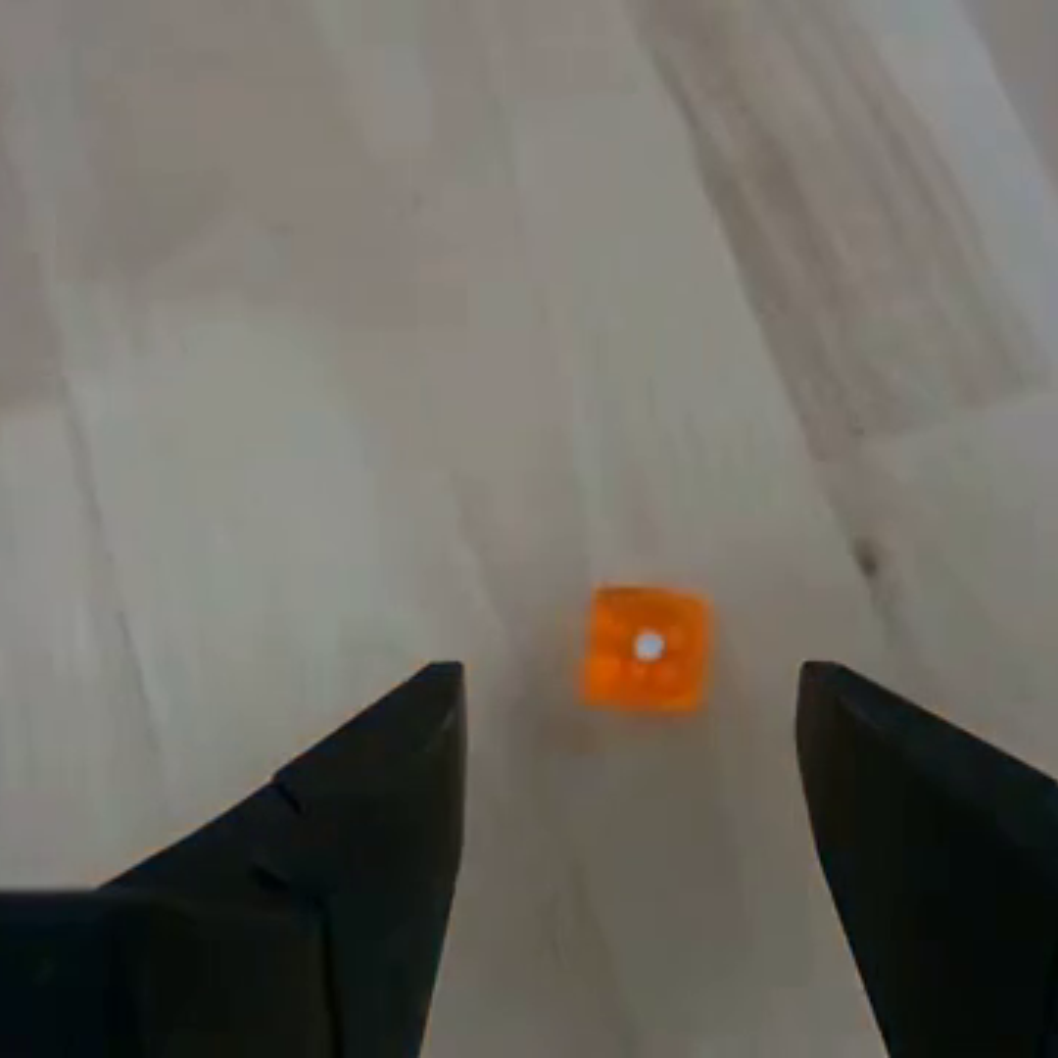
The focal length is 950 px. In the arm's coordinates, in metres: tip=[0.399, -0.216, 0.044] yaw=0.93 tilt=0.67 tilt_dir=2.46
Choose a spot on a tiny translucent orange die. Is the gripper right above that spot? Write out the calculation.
Tiny translucent orange die: pixel (648, 648)
Spot straight below the gripper: (599, 738)
Gap right in the picture ≈ 0.006 m
Gap up in the picture ≈ 0.012 m
Picture right, in the arm's axes = (cos(yaw), sin(yaw)) = (cos(0.93), sin(0.93)) = (0.598, 0.802)
Picture up, in the arm's axes = (-sin(yaw), cos(yaw)) = (-0.802, 0.598)
Move = gap right × picture right + gap up × picture up = 0.006 × (0.598, 0.802) + 0.012 × (-0.802, 0.598) = (-0.006, 0.012) m
New position = tip + move = (0.399, -0.216) + (-0.006, 0.012) = (0.393, -0.204) m
Length of the move = √((-0.006)² + 0.012²) = 0.013 m
Lined up (within 0.02 m)? 0.013 < 0.02, so yes
